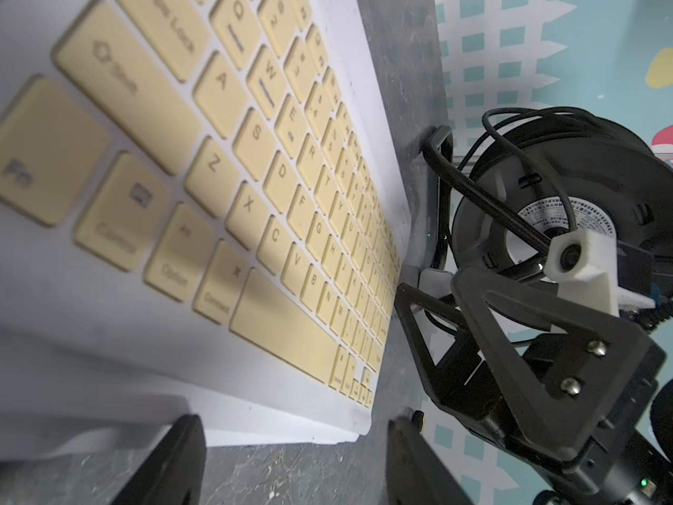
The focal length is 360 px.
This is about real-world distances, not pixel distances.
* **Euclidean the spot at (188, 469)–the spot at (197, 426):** 0.9 centimetres
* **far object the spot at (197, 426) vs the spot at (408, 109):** the spot at (408, 109)
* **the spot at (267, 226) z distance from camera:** 13.4 centimetres
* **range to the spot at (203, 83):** 9.5 centimetres
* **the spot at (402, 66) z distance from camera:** 32.2 centimetres
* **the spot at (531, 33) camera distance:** 43.4 centimetres
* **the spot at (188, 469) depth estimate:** 8.6 centimetres
